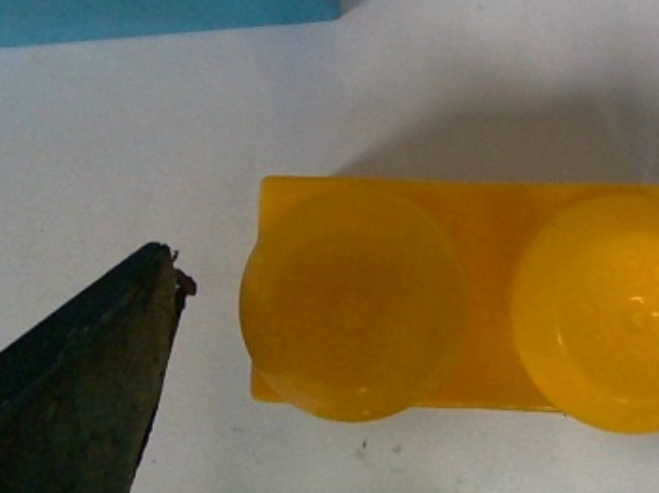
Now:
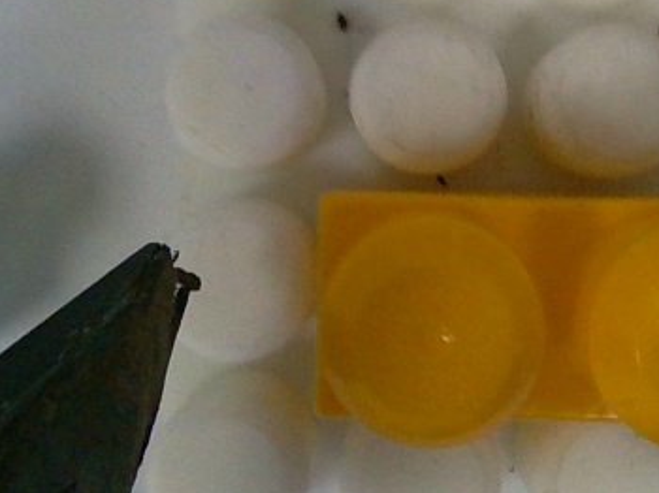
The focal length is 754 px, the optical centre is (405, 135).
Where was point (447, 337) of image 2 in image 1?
moved
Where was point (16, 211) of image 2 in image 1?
out of view
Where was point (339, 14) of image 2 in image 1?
out of view
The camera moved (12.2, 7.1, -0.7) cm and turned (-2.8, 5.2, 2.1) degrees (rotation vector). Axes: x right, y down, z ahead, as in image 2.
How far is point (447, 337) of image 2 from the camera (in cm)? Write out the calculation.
Same point in image 1: it moved, so can't triangulate
Estimated depth ≈ 8.7 cm
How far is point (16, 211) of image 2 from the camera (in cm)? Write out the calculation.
Same point in image 1: out of view, so can't triangulate
Estimated depth ≈ 14.5 cm
